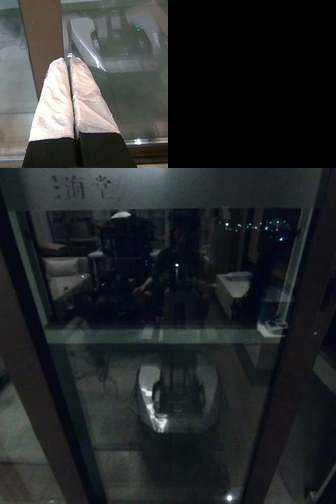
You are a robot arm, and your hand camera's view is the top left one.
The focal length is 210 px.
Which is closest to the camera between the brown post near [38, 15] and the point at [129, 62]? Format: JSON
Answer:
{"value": "brown post near [38, 15]"}
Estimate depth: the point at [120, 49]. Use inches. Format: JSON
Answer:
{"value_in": 23.8}
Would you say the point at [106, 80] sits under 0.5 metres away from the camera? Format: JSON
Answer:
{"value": false}
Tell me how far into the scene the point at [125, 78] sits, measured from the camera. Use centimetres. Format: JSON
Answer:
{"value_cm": 69.6}
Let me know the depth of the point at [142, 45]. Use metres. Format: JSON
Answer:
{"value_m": 0.601}
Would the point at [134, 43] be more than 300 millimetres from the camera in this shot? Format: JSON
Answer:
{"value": true}
